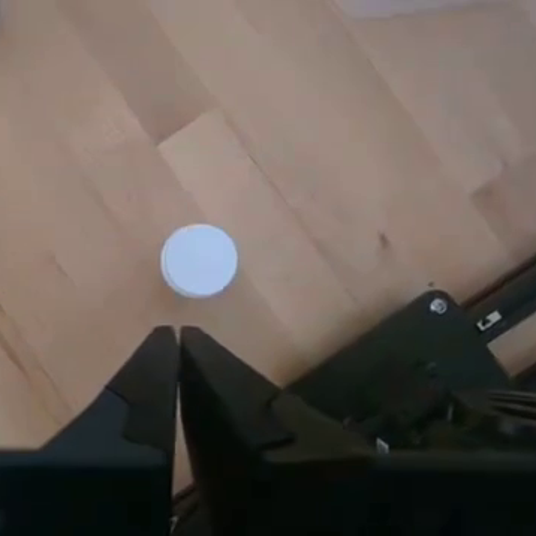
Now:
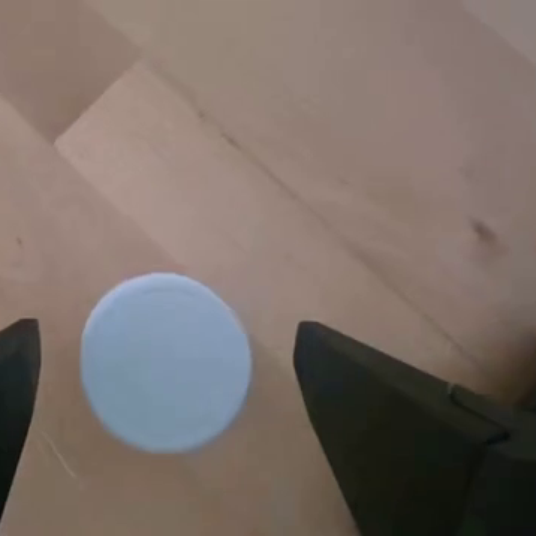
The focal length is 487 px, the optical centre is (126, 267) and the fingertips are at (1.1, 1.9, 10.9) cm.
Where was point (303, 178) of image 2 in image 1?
[291, 191]
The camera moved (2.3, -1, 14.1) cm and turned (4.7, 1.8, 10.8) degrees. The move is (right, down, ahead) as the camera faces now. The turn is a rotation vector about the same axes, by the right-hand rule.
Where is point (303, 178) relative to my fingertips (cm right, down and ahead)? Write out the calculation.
Match in image 1: (291, 191)
Lens distortion: small
Without the rotation = (291, 191) rotated by (-4.7, -1.8, -10.8) degrees = (259, 204)
Parallax in x = 259 − 303 = -44 px
Pixels from centre = 259 − 126 = 133 px
Depth = (focal length × move right − pixels from centre × move ahead) ÷ parallax = (487 × 2.3 − 133 × 14.1) ÷ (-44) = (1120.1 − 1875.3) ÷ (-44) = -755.2 ÷ (-44) = 17.2 cm
Right of the camera = (x − centre x) × depth ÷ focal length = (303 − 126) × 17.2 ÷ 487 = 6.3 cm
Down from the camera = (y − centre y) × depth ÷ focal length = (178 − 267) × 17.2 ÷ 487 = -3.1 cm
Offset = (right, down, depth) − fingertips = (6.3, -3.1, 17.2) − (1.1, 1.9, 10.9) = (5.2, -5.0, 6.3) cm
Is that point where the fingertips would close? no
